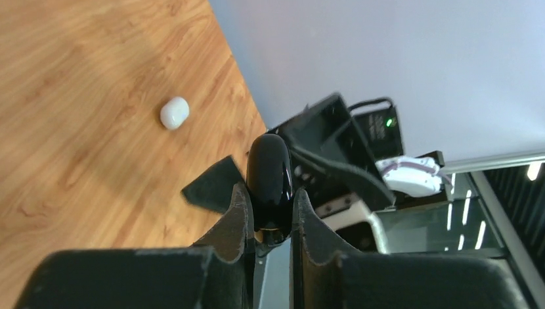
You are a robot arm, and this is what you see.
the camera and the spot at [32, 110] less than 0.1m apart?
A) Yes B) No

B)

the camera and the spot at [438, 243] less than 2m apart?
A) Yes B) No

B)

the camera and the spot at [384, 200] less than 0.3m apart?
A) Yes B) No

A)

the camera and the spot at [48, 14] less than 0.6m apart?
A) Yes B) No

A)

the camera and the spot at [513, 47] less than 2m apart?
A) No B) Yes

B)

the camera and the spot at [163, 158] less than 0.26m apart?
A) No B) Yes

A)

